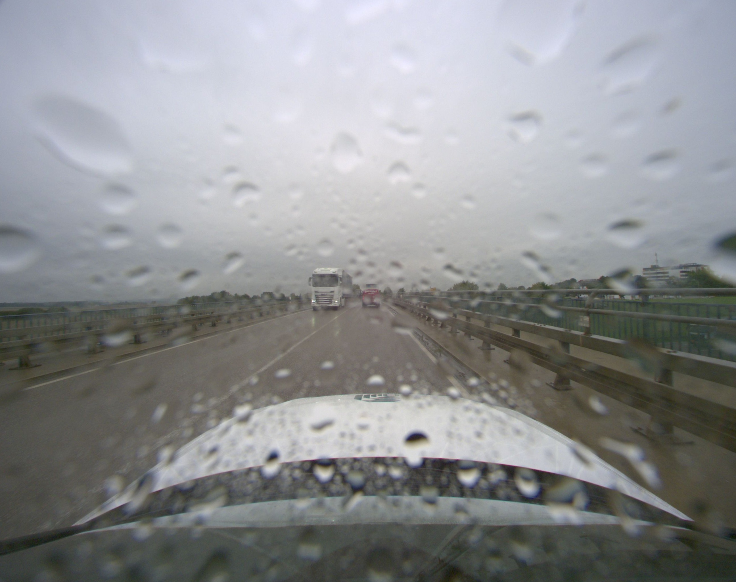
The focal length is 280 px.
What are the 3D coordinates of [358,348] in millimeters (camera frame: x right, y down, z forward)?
(-380, 1522, 7140)

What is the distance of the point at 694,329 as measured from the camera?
4.52 meters

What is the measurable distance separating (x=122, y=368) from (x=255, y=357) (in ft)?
8.33

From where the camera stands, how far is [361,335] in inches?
370

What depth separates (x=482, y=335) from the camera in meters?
6.02

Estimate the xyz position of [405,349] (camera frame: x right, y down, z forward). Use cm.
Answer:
(83, 151, 700)

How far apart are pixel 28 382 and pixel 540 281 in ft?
292

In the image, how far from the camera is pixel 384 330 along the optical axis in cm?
1043

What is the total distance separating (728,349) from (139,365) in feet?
34.0

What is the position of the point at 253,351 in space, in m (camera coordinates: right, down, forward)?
(-3.07, 1.56, 7.06)

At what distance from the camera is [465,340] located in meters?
7.78

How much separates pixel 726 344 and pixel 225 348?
10028 mm

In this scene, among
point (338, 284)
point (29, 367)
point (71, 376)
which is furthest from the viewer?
point (338, 284)

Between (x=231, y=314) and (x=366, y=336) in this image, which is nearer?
(x=366, y=336)

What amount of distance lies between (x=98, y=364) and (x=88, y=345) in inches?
56.6

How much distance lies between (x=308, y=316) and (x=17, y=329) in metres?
11.7

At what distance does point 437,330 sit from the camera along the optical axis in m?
9.73

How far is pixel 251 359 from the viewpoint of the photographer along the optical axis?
6.29 metres

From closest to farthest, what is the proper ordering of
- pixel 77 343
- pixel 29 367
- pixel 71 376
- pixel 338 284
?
pixel 71 376 < pixel 29 367 < pixel 77 343 < pixel 338 284

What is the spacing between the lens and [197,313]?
11226mm

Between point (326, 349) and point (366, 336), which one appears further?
point (366, 336)

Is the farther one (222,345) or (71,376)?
(222,345)

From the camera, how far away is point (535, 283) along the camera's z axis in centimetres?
7419
